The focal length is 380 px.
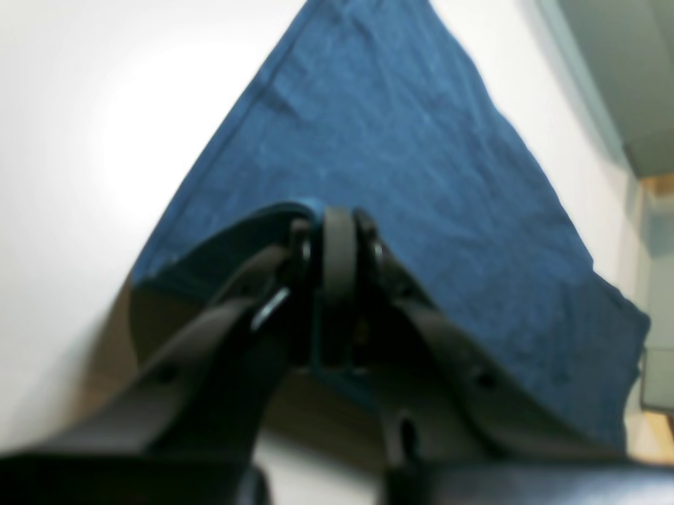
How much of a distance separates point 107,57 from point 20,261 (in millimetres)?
112

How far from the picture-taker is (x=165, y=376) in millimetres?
62

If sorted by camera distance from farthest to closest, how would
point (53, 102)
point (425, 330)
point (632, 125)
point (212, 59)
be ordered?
point (632, 125) > point (212, 59) > point (53, 102) > point (425, 330)

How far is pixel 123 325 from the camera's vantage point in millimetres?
178

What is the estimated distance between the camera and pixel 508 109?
450 mm

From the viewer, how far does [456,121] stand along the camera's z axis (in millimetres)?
370

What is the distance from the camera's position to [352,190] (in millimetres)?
279

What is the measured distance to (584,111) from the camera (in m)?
0.605

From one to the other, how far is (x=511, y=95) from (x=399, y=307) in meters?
0.471

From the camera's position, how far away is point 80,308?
6.63 inches

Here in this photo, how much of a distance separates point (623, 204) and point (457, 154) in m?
0.483

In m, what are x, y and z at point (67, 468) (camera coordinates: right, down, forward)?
(-0.027, 0.022, 0.037)

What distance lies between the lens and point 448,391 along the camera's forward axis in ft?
0.201

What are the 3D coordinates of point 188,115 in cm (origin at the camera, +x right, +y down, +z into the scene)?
(-8.5, -7.8, 21.5)

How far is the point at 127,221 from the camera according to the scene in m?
0.187

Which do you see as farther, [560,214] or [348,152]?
[560,214]

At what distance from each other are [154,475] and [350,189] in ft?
0.830

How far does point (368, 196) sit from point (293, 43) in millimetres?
120

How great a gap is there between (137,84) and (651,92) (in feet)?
2.548

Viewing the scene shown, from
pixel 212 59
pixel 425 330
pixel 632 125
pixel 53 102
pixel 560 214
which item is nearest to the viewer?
pixel 425 330

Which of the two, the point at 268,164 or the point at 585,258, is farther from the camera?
the point at 585,258

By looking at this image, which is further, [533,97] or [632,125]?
[632,125]

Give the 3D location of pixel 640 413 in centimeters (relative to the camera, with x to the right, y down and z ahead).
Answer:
(47.5, 25.3, 60.3)
